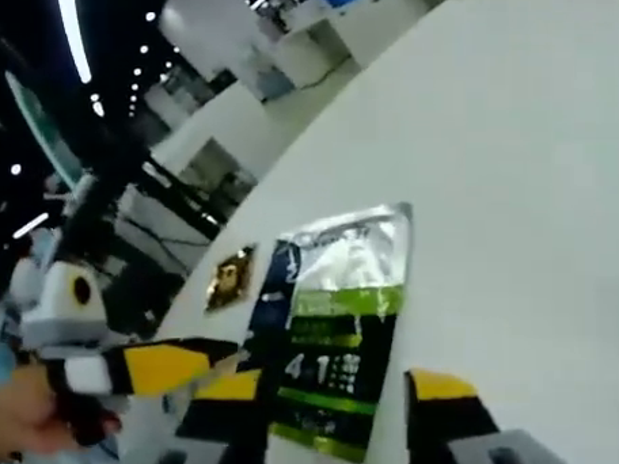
point [243, 132] camera depth - 167 cm
point [435, 300] camera distance - 13 cm
proximity winner point [388, 79] vs point [459, 124] - point [459, 124]
nearer item, point [524, 341] vs point [207, 75] - point [524, 341]
camera-to-point [300, 323] distance - 17 cm
